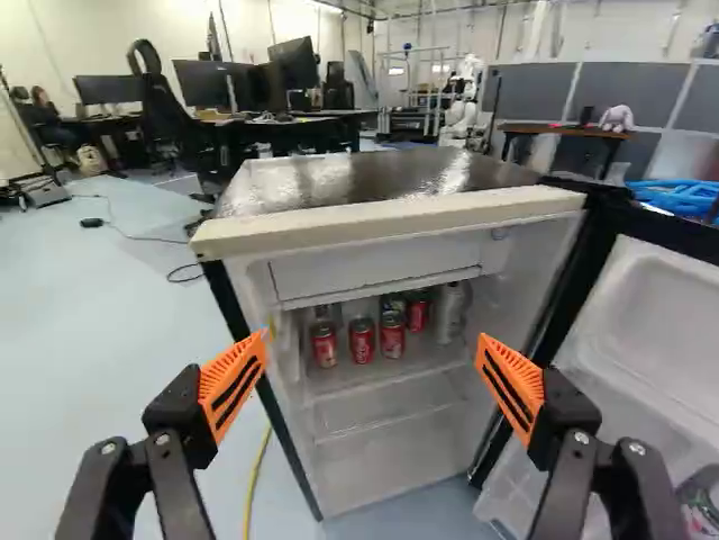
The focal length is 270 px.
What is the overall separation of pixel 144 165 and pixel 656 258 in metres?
6.34

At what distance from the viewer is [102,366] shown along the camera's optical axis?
3.595 feet

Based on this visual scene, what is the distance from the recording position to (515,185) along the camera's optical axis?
34.7 centimetres

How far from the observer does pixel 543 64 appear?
8.365 ft

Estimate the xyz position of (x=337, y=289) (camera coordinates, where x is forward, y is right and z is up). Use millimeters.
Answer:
(405, -50, -14)

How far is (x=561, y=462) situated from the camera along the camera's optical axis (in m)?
0.09

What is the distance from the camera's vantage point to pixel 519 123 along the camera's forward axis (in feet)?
9.17

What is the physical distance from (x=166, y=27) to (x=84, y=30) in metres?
1.18

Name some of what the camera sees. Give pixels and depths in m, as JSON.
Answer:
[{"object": "silver bottle", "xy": [452, 313], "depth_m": 0.604}]

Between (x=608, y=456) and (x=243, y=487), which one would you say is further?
(x=243, y=487)

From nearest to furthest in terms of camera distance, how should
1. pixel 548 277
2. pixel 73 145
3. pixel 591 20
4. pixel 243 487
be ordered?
pixel 548 277 < pixel 243 487 < pixel 73 145 < pixel 591 20

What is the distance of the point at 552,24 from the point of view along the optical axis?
2752 millimetres

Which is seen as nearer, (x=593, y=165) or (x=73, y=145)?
(x=593, y=165)

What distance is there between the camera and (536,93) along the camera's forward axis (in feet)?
8.82

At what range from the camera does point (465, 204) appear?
0.954 ft

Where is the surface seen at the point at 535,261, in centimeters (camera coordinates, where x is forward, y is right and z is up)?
(39.3, 24.2, 2.8)

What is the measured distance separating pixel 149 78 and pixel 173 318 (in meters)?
1.36

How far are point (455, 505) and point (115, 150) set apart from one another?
20.683ft
